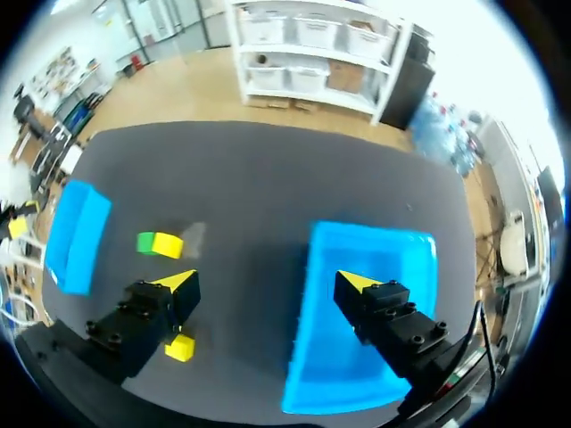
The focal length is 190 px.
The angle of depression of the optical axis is 69 deg.
